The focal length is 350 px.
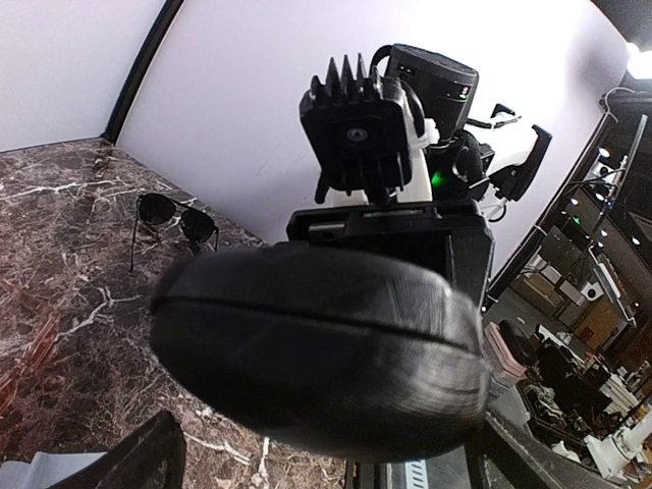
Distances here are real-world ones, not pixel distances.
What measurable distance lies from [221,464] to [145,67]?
839 millimetres

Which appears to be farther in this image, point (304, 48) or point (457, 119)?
point (304, 48)

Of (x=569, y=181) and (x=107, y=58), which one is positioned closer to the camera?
(x=107, y=58)

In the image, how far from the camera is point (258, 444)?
315 millimetres

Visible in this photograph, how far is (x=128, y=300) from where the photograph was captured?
0.380m

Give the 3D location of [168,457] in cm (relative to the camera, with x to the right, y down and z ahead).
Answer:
(-4.1, 5.8, 7.7)

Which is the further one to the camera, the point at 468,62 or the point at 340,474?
the point at 468,62

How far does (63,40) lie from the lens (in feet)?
1.446

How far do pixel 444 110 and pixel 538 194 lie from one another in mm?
656

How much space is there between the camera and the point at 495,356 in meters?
0.700

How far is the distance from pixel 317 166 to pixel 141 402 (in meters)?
0.584

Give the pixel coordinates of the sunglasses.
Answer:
(171, 214)

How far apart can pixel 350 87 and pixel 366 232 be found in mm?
74

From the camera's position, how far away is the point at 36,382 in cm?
22.2

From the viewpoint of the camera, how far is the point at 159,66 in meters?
0.718

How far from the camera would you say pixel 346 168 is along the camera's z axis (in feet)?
0.445

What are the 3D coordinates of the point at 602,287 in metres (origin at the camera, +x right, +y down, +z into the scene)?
(0.704, 0.104, 0.661)

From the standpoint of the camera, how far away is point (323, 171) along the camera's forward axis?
0.139 metres
